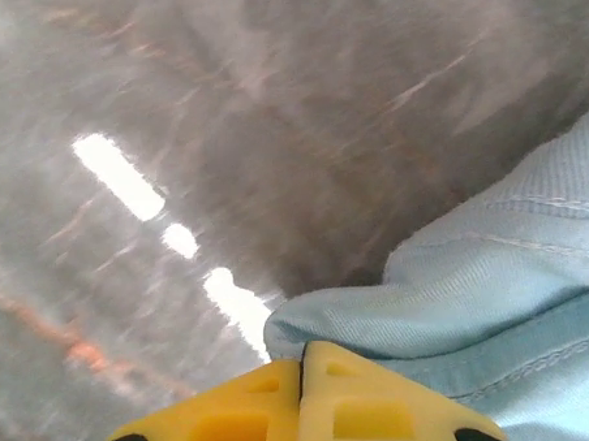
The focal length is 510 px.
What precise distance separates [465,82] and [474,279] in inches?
1.42

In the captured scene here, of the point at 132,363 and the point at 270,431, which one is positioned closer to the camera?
the point at 270,431

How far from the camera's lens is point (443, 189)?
0.102 m

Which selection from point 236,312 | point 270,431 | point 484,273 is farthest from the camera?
point 236,312

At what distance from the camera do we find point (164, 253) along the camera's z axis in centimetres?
11.1

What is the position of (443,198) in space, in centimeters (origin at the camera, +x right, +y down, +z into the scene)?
(3.0, -0.5, 10.3)

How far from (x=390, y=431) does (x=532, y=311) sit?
0.042 meters

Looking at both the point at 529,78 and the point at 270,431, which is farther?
the point at 529,78

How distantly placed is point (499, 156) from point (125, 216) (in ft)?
0.252

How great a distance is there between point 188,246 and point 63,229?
0.089ft

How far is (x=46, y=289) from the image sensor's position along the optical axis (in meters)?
0.116

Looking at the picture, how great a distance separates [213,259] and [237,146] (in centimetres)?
2.6

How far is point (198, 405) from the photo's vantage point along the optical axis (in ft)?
0.237

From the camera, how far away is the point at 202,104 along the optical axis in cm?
9.8

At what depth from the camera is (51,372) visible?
0.124 metres

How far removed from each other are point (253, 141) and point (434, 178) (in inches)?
1.44

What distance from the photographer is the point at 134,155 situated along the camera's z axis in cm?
10.2

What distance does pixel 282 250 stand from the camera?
0.358ft

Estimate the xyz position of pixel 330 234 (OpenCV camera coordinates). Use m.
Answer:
(0.007, 0.003, 0.107)

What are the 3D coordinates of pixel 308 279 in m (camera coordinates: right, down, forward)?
(0.003, 0.012, 0.111)

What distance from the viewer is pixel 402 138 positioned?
99 mm

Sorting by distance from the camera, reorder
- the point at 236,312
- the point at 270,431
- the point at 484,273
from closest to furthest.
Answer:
the point at 270,431
the point at 484,273
the point at 236,312

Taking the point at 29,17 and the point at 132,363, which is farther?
the point at 132,363
